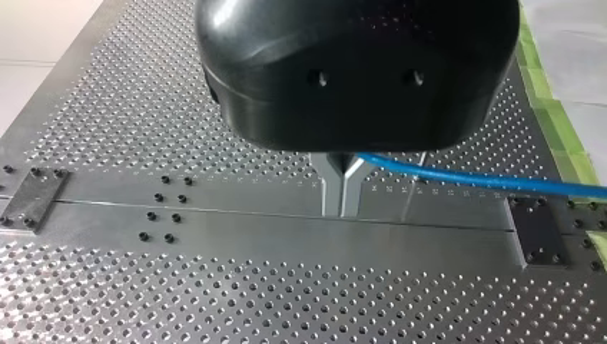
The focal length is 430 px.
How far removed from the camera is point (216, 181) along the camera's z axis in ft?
1.897

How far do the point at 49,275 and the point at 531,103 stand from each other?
715 mm

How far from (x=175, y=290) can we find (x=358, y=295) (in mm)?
200

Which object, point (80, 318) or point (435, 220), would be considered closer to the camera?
point (80, 318)

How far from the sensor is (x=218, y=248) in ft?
1.677

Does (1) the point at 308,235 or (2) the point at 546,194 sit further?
(2) the point at 546,194

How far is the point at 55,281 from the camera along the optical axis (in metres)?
0.480

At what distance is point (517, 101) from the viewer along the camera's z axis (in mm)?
698

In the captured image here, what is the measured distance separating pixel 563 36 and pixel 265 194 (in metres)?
0.679

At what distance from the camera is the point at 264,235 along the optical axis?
52.4 cm

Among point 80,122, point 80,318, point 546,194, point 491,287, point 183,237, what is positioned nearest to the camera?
point 80,318

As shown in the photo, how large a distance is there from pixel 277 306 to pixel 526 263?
0.290 metres

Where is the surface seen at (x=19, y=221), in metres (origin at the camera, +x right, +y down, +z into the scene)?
(-0.349, 0.043, 0.526)

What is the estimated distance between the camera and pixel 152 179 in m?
0.578

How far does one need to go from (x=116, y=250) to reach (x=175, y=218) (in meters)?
0.074

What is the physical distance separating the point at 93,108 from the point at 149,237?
272mm

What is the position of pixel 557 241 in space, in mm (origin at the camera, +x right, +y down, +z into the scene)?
(298, 67, 523)

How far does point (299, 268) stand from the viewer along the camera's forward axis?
0.497 metres

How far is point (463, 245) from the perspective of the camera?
52.1 centimetres

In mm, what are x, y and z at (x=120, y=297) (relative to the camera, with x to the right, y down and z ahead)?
(-204, 121, 474)

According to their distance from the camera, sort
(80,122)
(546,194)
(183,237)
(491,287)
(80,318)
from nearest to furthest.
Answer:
(80,318) < (491,287) < (183,237) < (546,194) < (80,122)

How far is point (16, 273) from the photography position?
1.594ft

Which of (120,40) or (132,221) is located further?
(120,40)
